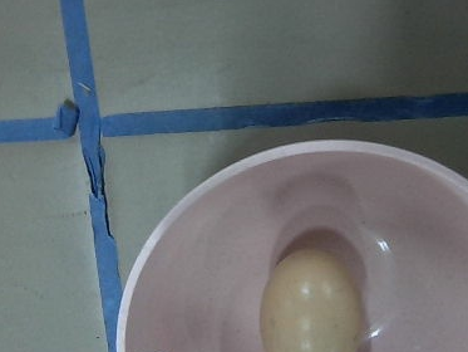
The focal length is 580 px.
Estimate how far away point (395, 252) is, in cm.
25.1
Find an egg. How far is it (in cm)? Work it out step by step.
Location: (310, 314)
Edges: (260, 319), (363, 319)
Span in pixels = 363 - 260 = 103 px
True span ≈ 4.3 cm
Depth = focal length · true span / span in pixels = 580 · 4.3 / 103 = 24.2 cm
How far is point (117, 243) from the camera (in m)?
0.263
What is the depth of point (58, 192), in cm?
25.9
